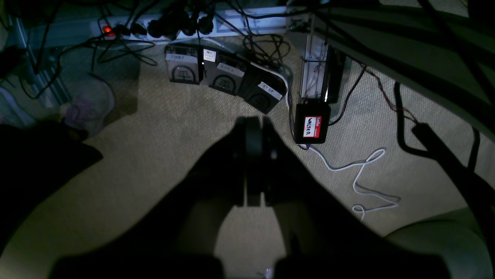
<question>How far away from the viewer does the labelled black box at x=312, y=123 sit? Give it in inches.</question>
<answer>Its depth is about 28.3 inches.</answer>
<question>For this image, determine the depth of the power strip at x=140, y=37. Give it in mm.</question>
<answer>It's 582 millimeters away.</answer>
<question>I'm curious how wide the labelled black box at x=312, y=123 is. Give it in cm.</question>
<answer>Somewhere near 11.0 centimeters.</answer>
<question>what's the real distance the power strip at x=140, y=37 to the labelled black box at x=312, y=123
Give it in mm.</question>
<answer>It's about 583 millimeters.</answer>
